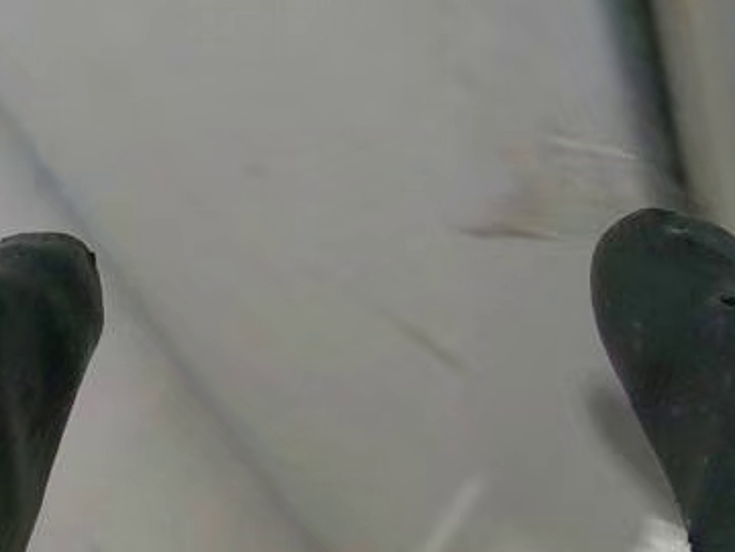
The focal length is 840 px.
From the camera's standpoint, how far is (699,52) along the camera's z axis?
4.38 inches

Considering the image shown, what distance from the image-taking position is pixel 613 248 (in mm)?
104

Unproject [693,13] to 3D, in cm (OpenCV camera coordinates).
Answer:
(4.2, -3.4, 10.8)

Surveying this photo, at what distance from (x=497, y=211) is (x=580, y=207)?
20 mm

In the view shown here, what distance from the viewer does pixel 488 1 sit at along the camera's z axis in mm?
130

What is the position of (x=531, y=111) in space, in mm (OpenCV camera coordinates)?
(27, -27, 140)

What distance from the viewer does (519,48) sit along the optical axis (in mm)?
132

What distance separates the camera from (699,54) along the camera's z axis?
111 millimetres

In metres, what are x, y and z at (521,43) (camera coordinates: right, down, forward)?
(0.024, -0.037, 0.131)

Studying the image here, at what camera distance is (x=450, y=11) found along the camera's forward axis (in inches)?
5.43

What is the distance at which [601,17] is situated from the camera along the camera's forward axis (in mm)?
117

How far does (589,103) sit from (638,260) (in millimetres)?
42

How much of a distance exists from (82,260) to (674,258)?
6.7 centimetres

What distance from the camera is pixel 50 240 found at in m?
0.10

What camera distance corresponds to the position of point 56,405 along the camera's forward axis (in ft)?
0.28
